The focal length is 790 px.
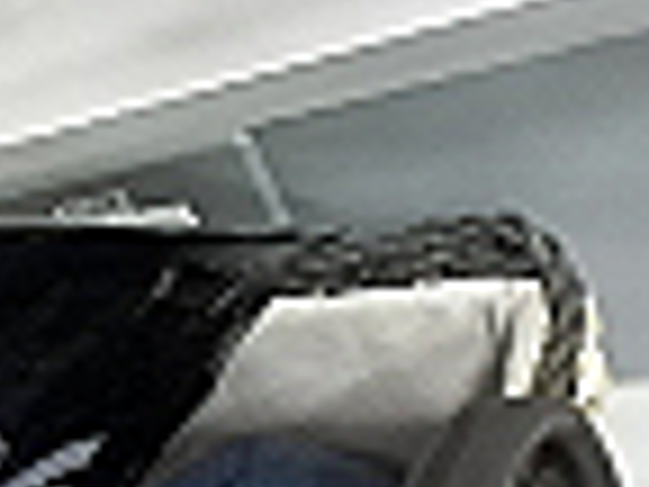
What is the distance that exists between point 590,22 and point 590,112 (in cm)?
2.4

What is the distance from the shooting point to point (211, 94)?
10.95 inches

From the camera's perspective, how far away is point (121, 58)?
0.29m

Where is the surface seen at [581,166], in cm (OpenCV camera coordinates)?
(7.0, -2.1, 22.0)

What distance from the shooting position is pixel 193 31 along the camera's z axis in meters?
0.28

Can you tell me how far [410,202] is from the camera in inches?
9.47

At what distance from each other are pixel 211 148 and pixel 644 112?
12.3cm

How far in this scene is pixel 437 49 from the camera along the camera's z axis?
0.24m

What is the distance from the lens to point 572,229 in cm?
23.5

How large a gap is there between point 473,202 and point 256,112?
0.236 ft

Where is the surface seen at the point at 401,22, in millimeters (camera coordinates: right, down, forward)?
(24, -71, 255)

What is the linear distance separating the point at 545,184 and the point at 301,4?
0.324ft

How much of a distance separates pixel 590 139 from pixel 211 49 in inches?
5.24

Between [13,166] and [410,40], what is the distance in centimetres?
15.4

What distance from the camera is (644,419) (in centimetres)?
33.6

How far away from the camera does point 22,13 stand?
11.33 inches

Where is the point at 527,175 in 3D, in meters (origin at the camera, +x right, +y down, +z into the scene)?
(0.057, -0.019, 0.226)

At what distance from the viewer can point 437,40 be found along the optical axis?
243 mm
